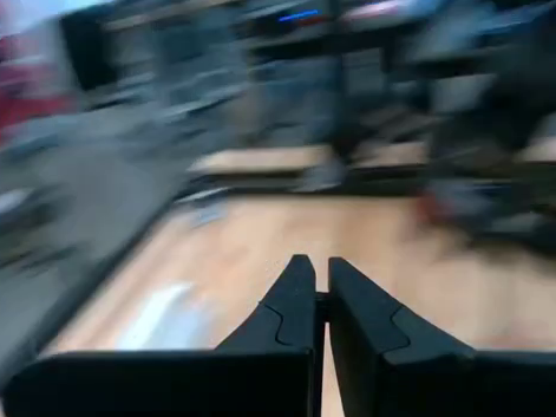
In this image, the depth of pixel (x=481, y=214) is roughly 0.50 m.
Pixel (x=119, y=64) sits 2.81 m from the camera.
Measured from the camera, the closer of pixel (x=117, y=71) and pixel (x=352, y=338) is pixel (x=352, y=338).
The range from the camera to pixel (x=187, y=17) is 2.23 m.
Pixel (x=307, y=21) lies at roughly 0.89 m from the camera.
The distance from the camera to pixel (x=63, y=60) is 2.91 m.
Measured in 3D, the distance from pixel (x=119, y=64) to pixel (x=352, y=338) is 3.16 m.
